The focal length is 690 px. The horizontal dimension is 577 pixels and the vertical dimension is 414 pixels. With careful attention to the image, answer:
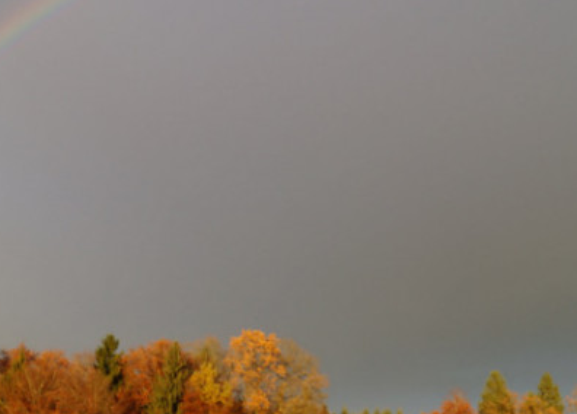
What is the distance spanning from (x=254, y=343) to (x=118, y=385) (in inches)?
554

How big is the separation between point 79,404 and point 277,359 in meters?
21.2

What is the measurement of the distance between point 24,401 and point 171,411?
14.9 metres

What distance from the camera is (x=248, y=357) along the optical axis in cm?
7154

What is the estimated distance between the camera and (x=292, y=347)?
236 ft

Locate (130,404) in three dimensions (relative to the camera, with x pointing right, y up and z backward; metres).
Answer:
(-15.12, -18.85, -66.91)

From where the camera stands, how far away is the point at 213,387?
235 ft

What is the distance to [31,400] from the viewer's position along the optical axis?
2507 inches

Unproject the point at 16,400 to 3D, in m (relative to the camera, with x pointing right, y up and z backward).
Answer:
(-24.73, -17.55, -63.56)

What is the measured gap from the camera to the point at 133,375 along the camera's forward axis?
75.3m

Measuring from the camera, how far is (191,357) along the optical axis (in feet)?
263

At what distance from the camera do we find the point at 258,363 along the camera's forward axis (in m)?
72.0

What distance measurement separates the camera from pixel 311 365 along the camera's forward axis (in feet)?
236

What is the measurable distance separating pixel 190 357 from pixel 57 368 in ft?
47.5

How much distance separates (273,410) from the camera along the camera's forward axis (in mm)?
71944

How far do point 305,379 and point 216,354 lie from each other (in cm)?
1369

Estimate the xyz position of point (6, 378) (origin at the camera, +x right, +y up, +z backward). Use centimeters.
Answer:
(-2831, -1718, -6998)
